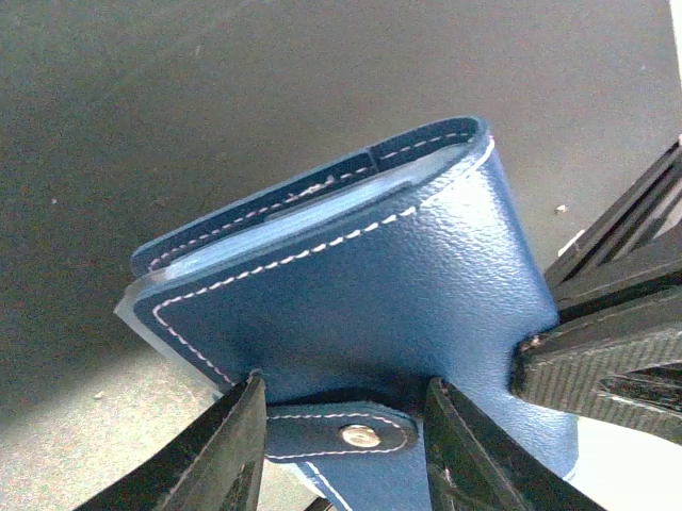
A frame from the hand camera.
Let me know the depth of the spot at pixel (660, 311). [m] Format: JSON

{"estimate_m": 0.081}

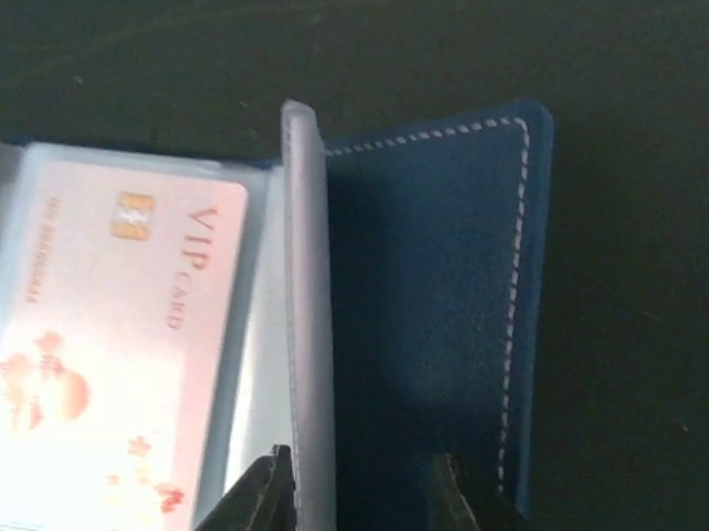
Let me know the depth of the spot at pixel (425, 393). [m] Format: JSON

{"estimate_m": 0.109}

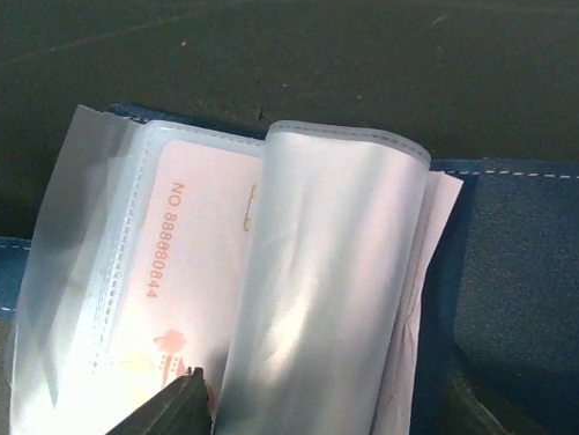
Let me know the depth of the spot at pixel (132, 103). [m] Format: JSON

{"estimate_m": 0.132}

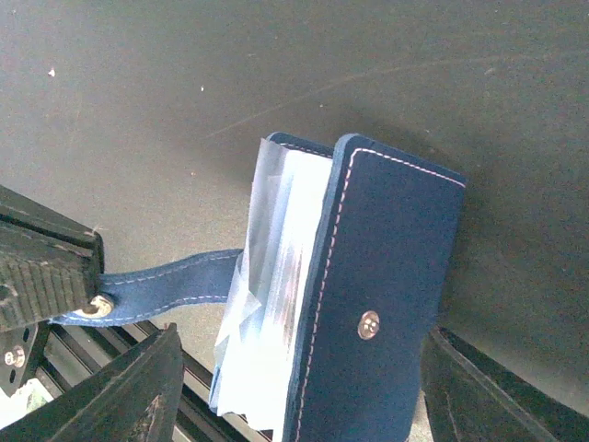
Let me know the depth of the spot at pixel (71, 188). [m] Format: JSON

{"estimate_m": 0.261}

